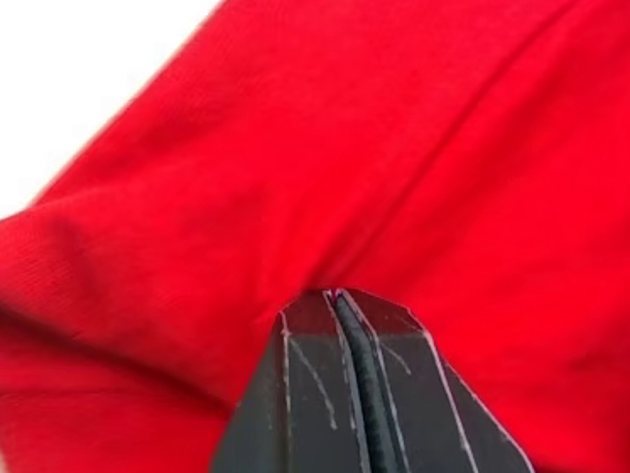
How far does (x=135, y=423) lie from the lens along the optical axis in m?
0.09

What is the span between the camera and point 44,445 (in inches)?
3.54

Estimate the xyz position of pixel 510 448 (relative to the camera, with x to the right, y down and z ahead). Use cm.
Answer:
(1.9, 2.0, 6.4)

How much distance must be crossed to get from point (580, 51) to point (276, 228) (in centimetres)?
5.6

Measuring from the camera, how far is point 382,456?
62mm

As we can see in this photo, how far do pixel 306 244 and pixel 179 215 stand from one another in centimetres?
1.9

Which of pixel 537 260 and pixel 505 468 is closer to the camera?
pixel 505 468

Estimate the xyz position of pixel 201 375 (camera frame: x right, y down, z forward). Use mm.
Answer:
(-16, 19, 91)

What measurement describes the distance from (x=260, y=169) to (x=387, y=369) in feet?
0.14

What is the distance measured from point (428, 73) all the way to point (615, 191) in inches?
1.33

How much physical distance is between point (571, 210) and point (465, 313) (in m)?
0.02

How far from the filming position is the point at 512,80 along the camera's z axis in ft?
0.35

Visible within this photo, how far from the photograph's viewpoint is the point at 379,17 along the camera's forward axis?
10.7cm

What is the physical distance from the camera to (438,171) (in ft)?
0.34

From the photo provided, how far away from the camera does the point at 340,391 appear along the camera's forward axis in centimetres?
6.6

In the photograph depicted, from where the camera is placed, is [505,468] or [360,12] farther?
[360,12]

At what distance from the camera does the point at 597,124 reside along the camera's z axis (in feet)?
0.35

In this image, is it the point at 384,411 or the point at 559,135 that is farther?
the point at 559,135

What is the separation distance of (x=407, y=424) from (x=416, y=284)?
0.128 feet

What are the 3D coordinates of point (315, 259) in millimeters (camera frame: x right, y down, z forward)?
(0, 3, 97)

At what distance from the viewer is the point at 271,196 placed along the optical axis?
0.10 meters
